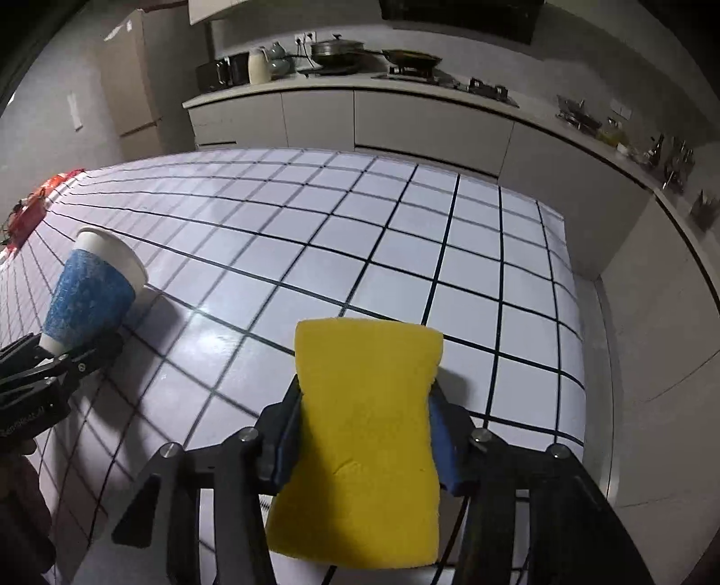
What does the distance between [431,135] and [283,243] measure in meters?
1.242

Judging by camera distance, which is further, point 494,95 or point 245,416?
point 494,95

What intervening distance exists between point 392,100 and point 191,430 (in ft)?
4.511

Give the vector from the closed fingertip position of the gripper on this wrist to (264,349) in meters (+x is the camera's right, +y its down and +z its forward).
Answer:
(-0.055, -0.015, 0.014)

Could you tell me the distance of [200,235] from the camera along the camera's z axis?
0.663ft

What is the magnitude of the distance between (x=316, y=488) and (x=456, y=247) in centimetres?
17.7

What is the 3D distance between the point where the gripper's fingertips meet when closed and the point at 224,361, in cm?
7.9

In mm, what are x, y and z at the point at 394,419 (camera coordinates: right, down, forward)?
(11, 38, 91)

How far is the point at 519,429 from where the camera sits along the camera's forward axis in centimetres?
11.7

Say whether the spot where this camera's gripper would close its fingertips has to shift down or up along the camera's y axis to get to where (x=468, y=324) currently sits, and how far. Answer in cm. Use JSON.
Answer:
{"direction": "up", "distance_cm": 2.9}

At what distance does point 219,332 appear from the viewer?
0.149 m

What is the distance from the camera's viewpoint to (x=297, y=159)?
27.7 centimetres

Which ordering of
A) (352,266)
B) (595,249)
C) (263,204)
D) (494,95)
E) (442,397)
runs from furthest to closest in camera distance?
(595,249) > (494,95) > (263,204) > (352,266) > (442,397)

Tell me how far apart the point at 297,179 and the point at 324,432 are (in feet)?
0.786

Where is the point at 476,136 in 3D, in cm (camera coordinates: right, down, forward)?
(51.6, -79.5, 100.0)

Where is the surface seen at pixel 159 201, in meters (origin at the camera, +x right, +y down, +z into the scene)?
(-0.247, -0.133, 0.250)

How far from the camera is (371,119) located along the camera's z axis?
1113 mm

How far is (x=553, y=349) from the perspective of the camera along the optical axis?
0.144m

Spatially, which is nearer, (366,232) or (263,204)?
(366,232)

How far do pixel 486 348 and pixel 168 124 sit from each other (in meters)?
2.265

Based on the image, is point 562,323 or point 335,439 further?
point 562,323

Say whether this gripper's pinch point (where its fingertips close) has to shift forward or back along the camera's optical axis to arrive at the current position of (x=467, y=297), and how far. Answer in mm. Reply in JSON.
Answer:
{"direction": "forward", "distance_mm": 36}

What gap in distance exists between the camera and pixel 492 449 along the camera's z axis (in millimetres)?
67

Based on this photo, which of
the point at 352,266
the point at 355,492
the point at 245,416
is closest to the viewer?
the point at 355,492

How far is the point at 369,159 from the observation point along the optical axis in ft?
0.886

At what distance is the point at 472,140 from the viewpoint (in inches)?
40.27

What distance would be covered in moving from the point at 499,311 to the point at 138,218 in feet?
1.222
